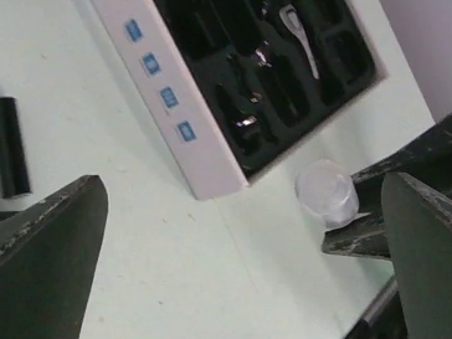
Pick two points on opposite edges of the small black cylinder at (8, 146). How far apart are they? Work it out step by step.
Real size ~ 6.4 cm
Opposite edges: (1, 98), (17, 195)
Apparent size = sqrt((17 - 1)**2 + (195 - 98)**2) = 98 px
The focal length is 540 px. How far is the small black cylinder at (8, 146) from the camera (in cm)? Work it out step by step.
Distance from the camera = focal length * real size / apparent size = 540 * 6.4 / 98 = 35.3 cm
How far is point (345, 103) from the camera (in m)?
0.539
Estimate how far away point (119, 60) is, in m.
0.434
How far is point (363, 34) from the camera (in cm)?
59.3
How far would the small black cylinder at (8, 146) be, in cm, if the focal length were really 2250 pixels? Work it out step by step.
Distance from the camera = focal length * real size / apparent size = 2250 * 6.4 / 98 = 146.9 cm
